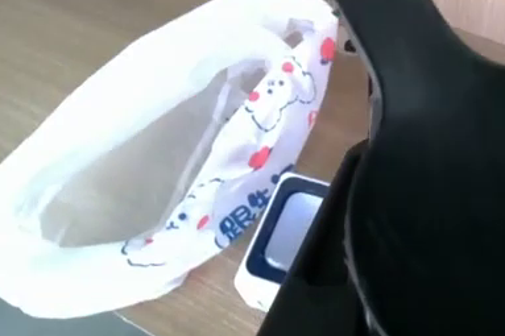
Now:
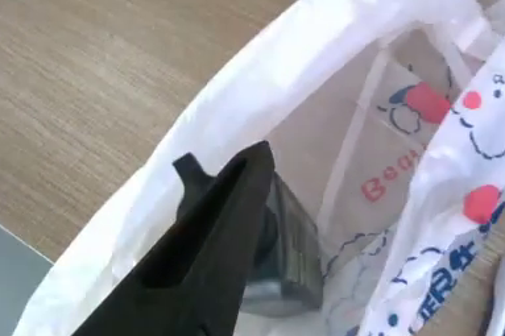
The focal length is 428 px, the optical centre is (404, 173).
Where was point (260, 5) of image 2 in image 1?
hidden
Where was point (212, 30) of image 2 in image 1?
hidden
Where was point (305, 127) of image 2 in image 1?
[175, 131]
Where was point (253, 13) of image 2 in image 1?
hidden
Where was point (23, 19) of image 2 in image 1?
out of view
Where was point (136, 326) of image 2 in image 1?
on the gripper
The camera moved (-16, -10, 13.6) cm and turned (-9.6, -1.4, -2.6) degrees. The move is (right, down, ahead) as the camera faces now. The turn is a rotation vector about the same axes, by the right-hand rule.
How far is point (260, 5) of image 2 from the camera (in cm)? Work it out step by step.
Same point in image 1: hidden, so can't triangulate
Depth ≈ 37.8 cm
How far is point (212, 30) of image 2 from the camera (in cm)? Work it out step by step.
Same point in image 1: hidden, so can't triangulate
Depth ≈ 36.7 cm
